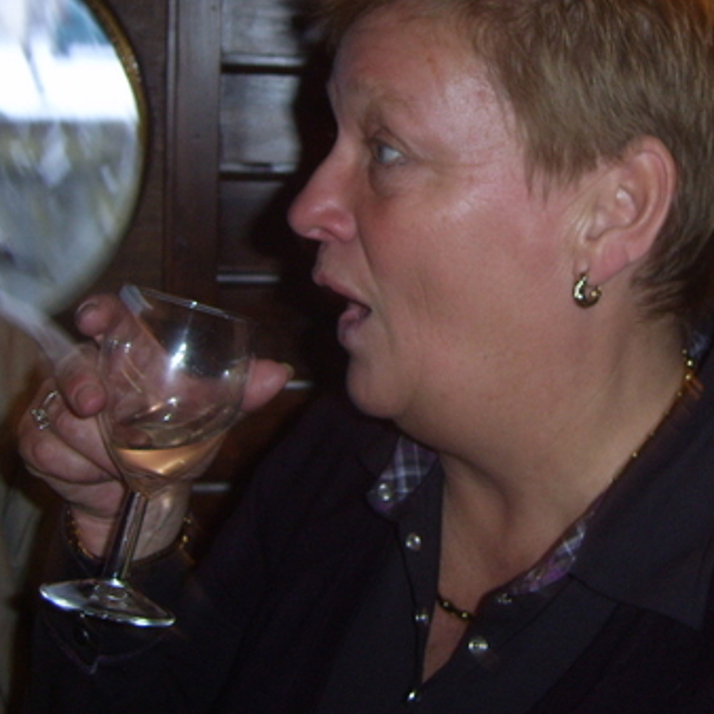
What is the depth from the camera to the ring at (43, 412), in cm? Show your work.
Edge pixels: (51, 389), (39, 430)
Physical size parallel to the image plane ≈ 2.0 cm
Size in pixels = sqrt((51 - 39)^2 + (430 - 389)^2) = 43 px
Focal length ≈ 1390 px
Distance = focal length * physical size / size in pixels = 1390 * 2.0 / 43 = 64.7 cm
